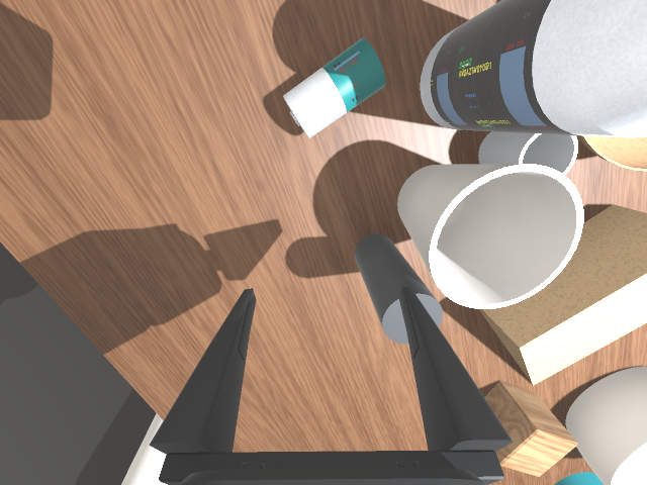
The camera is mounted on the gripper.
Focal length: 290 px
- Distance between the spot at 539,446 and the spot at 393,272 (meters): 0.225
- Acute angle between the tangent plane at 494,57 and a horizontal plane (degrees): 90
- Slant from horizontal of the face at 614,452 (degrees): 89
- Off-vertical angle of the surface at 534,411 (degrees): 0
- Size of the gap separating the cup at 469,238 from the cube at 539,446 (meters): 0.169
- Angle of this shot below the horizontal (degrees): 67
